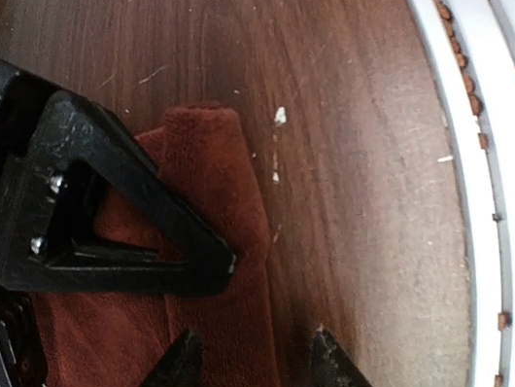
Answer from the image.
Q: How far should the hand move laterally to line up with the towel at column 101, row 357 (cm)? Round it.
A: 7 centimetres to the left
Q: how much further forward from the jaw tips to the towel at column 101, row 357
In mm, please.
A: 19 millimetres
